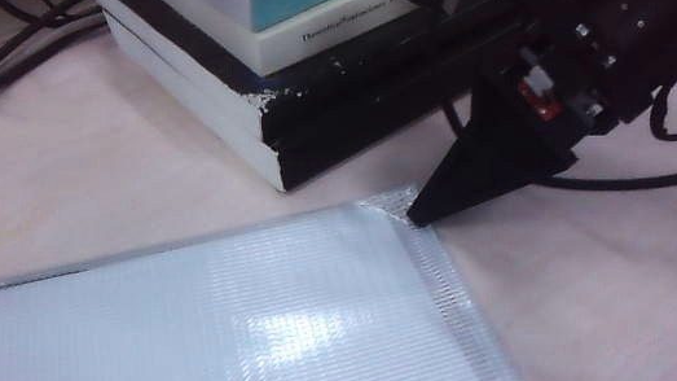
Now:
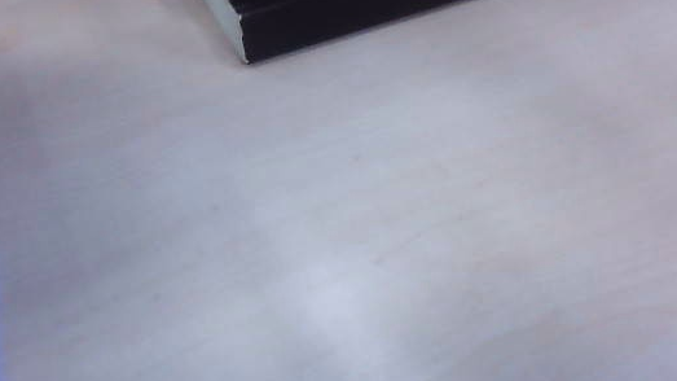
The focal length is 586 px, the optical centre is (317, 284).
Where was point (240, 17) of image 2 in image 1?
[276, 153]
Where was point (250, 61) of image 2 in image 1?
[287, 189]
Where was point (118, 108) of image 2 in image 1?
[176, 259]
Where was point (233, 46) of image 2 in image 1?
[266, 179]
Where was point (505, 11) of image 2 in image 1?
hidden
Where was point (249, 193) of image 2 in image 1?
[333, 318]
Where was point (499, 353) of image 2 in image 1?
out of view
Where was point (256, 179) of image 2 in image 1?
[335, 302]
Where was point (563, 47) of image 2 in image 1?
hidden
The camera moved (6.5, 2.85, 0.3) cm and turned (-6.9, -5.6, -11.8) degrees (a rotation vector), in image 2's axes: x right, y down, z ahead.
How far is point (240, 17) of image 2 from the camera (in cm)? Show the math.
In image 1: (276, 153)
Lens distortion: small
With the camera's turn undone = (276, 153) rotated by (6.9, 5.6, 11.8) degrees = (369, 77)
Shift in x = 369 - 240 = 129 px
Pixels from centre = 369 - 317 = 52 px
Depth = (focal length * move right - pixels from centre * move ahead) / shift = (586 * 6.5 - 52 * 0.3) / 129 = (3809 - 15.6) / 129 = 3793.4 / 129 = 29.4 cm
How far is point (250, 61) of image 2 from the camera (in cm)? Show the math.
In image 1: (287, 189)
Lens distortion: small
With the camera's turn undone = (287, 189) rotated by (6.9, 5.6, 11.8) degrees = (372, 117)
Shift in x = 372 - 250 = 122 px
Pixels from centre = 372 - 317 = 55 px
Depth = (focal length * move right - pixels from centre * move ahead) / shift = (586 * 6.5 - 55 * 0.3) / 122 = (3809 - 16.5) / 122 = 3792.5 / 122 = 31.1 cm
